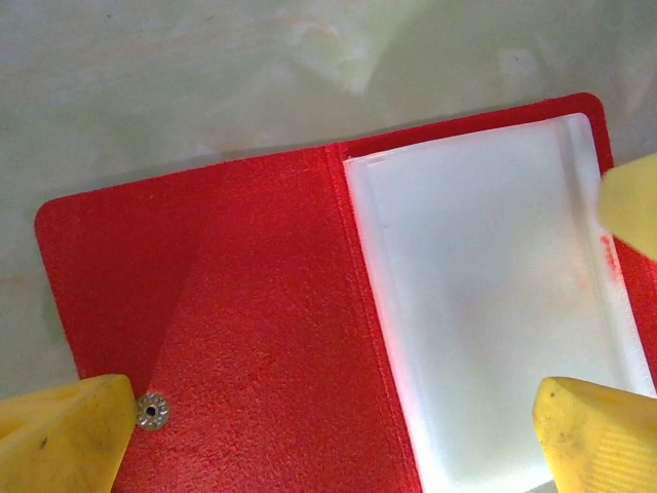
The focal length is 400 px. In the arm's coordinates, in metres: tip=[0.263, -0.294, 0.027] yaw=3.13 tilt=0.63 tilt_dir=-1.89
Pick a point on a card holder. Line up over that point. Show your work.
Card holder: pixel (257, 308)
Going straight down, the gripper lands at: (324, 362)
Gap right in the image ~ -0.018 m
Gap up in the image ~ 0.015 m
Image right, in the arm's axes = (cos(yaw), sin(yaw)) = (cos(3.13), sin(3.13)) = (-1.000, 0.012)
Image up, in the arm's axes = (-sin(yaw), cos(yaw)) = (-0.012, -1.000)
Move = gap right * image right + gap up * image up = -0.018 * (-1.000, 0.012) + 0.015 * (-0.012, -1.000) = (0.018, -0.015) m
Target = tip + move = (0.263, -0.294) + (0.018, -0.015) = (0.281, -0.309) m
Length of the move = sqrt(0.018**2 + (-0.015)**2) = 0.023 m
Already lined up (within 0.02 m)? 0.023 >= 0.02, so no
